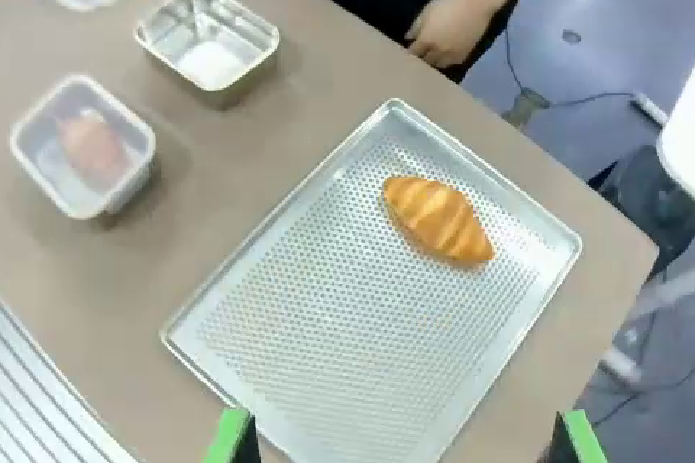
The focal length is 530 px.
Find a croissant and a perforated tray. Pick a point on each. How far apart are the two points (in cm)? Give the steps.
Croissant: pixel (436, 217), depth ≈ 55.9 cm
Perforated tray: pixel (319, 392), depth ≈ 52.8 cm
Offset in the image plane ≈ 22.0 cm
Depth offset = 55.9 - 52.8 = 3.1 cm
Straight-line distance = √(offset in the image plane² + depth offset²) = √(22.0² + 3.1²) = 22.2 cm
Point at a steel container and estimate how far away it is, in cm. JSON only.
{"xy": [209, 42], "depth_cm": 64.0}
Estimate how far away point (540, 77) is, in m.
1.85
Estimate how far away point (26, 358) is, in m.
0.59
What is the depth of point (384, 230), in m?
0.59
